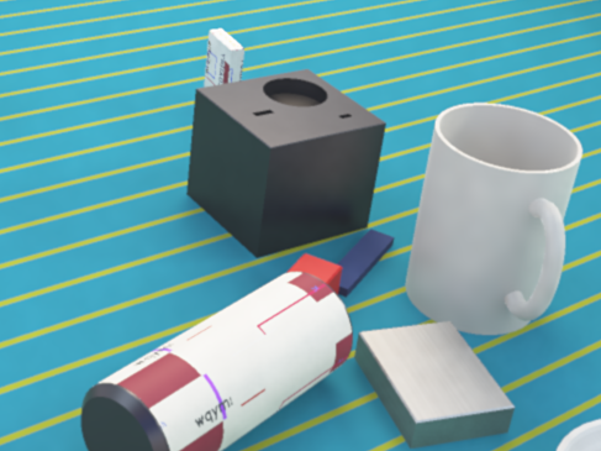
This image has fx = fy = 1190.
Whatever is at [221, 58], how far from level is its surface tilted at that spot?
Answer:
90°
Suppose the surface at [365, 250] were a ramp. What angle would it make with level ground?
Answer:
0°
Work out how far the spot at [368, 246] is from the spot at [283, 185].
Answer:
7 cm
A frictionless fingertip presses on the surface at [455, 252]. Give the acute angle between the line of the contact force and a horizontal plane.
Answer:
1°
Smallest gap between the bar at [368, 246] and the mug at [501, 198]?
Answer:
2 cm
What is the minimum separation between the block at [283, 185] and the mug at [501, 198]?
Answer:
4 cm
